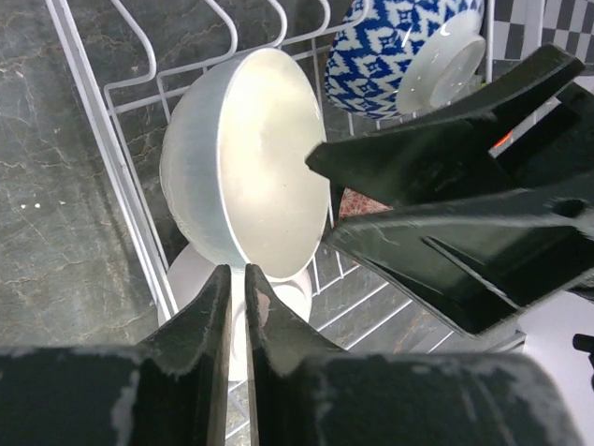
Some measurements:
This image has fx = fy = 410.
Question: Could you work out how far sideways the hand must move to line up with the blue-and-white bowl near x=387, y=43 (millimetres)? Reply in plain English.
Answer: Measured left/right from the fingertips, the blue-and-white bowl near x=387, y=43 sits 86 mm to the right.

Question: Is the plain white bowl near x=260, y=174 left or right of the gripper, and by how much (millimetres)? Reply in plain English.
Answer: The left/right gap between the gripper fingers and the plain white bowl near x=260, y=174 measures 13 mm to the right.

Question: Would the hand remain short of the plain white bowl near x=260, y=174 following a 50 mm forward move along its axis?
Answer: yes

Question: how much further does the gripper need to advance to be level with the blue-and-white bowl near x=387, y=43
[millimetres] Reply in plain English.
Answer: To be level with the blue-and-white bowl near x=387, y=43, the gripper must still advance 145 mm.

